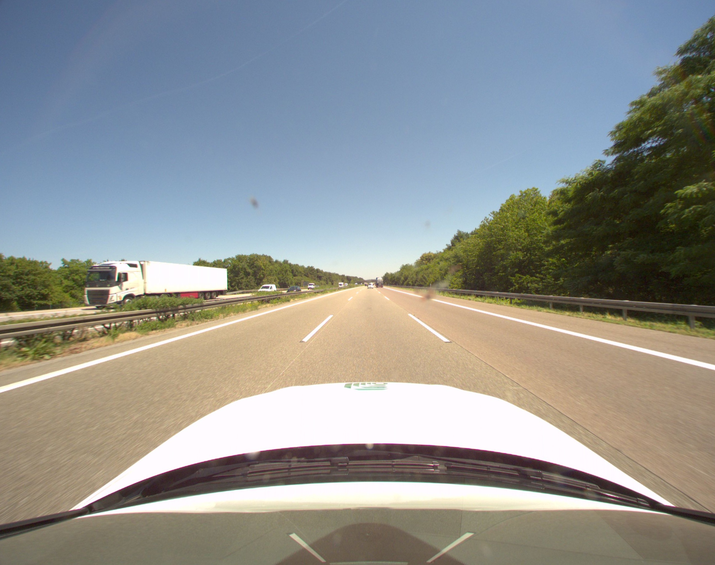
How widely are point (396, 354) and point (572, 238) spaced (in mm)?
16443

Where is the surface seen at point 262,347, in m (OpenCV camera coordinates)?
(-2.44, 1.61, 6.54)

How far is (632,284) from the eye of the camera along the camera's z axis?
14693 mm

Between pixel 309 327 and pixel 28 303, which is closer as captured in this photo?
pixel 309 327

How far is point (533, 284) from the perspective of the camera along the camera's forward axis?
23164 millimetres

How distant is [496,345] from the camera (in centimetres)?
623

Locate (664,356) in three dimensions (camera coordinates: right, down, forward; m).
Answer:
(5.84, 1.44, 5.18)

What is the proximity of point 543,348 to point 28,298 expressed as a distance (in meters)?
73.3

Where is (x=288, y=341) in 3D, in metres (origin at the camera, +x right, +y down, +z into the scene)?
(-1.97, 1.58, 7.13)

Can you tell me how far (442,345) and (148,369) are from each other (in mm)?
6023

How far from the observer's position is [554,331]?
790 centimetres

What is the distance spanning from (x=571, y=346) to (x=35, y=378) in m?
10.4

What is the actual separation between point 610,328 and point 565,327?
1205mm

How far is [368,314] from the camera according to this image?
1315 cm

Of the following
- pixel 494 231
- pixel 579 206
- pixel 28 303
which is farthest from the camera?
pixel 28 303

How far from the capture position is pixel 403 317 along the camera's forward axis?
11.6 metres

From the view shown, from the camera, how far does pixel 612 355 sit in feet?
17.5

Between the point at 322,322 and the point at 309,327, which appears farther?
the point at 322,322

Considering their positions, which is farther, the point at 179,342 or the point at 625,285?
the point at 625,285

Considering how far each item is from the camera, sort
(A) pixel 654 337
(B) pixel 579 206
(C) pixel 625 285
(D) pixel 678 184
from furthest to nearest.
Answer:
(B) pixel 579 206 > (C) pixel 625 285 > (D) pixel 678 184 > (A) pixel 654 337

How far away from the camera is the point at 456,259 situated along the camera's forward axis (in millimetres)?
47848

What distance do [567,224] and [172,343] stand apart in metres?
23.0

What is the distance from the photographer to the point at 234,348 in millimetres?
6503
